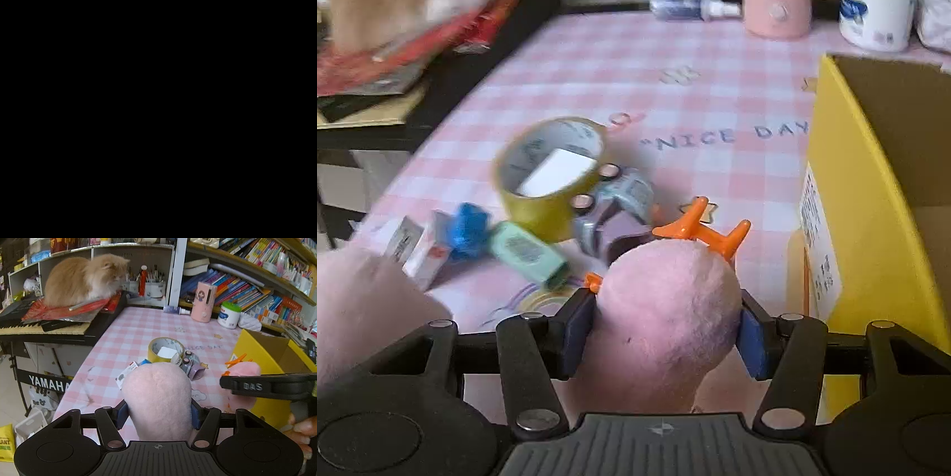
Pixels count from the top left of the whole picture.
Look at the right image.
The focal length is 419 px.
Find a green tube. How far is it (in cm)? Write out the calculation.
Location: (527, 250)
Edges: (519, 273), (540, 239)
Apparent span = sqrt((540 - 519)^2 + (273 - 239)^2) = 40 px
Real span ≈ 2.5 cm
Depth = focal length * real span / apparent span = 419 * 2.5 / 40 = 26.2 cm
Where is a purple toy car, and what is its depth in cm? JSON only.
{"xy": [613, 213], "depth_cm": 24.8}
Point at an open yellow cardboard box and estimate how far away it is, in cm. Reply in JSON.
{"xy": [859, 186], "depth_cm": 15.6}
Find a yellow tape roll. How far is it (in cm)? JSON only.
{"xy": [552, 174], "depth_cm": 29.2}
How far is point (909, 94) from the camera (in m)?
0.203
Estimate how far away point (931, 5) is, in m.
0.405
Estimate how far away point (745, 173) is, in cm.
31.0
